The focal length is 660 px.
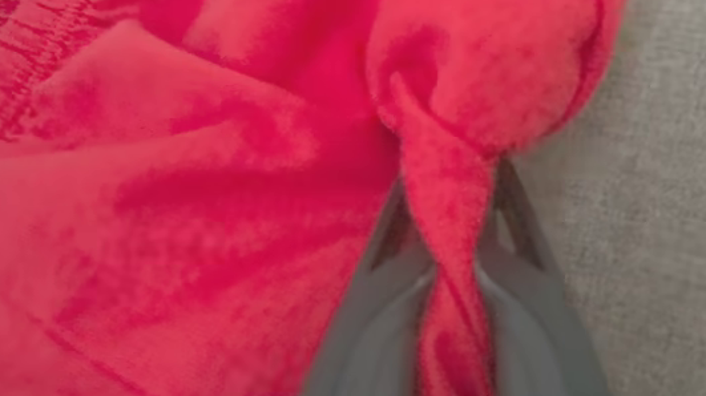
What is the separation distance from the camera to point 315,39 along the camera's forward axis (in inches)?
4.93

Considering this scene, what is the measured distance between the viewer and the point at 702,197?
0.125 meters

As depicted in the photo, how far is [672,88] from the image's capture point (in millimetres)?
138

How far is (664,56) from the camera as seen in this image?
142mm

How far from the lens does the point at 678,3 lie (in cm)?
14.6

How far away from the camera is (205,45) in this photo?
13.2cm

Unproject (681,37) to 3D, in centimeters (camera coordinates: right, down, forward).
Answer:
(7.7, -3.8, 14.2)

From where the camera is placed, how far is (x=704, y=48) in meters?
0.139

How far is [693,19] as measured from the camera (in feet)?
0.469

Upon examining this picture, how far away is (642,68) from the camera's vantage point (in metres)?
0.142
